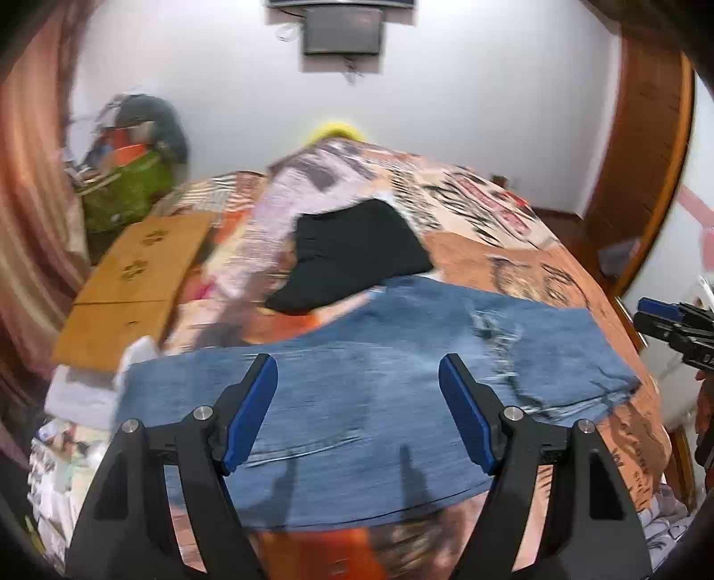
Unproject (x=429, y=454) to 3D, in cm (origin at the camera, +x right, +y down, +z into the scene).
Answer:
(5.2, 12.2, 16.9)

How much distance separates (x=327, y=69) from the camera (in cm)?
106.9

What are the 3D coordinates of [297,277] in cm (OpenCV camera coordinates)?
(-9.2, -1.6, 40.6)

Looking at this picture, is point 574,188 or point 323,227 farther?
point 574,188

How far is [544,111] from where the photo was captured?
1.23m

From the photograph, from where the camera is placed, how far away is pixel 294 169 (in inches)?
26.32

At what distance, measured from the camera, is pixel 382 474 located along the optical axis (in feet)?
0.54

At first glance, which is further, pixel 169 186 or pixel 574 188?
pixel 574 188

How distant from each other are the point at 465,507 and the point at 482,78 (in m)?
1.80

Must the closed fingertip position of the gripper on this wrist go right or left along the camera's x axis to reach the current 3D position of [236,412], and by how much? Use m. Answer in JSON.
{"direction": "left", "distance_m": 0.037}

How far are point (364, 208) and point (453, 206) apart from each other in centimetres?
21.8

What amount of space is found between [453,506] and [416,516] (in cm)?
2.7

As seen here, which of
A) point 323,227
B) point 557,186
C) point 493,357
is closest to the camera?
point 493,357

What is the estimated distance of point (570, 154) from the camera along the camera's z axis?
1449 mm

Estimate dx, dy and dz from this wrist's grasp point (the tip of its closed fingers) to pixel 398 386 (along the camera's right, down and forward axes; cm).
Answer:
(3.5, 5.0, 9.4)

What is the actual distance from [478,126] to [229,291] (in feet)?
5.43

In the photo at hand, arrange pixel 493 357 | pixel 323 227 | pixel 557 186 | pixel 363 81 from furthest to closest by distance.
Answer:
pixel 557 186, pixel 363 81, pixel 323 227, pixel 493 357

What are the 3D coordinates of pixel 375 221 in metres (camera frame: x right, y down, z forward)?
(0.030, -0.120, 0.483)

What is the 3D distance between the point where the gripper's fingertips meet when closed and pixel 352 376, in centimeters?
11.4

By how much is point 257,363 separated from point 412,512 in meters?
0.15

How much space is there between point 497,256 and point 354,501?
42.8cm

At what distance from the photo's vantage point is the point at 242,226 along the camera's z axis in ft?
1.98

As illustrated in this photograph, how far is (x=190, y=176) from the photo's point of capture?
1.34 metres

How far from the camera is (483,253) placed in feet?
1.41

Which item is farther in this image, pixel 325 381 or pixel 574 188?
pixel 574 188

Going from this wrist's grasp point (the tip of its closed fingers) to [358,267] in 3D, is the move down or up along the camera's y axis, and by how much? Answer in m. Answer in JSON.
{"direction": "up", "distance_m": 0.065}

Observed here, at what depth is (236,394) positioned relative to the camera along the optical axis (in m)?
0.08
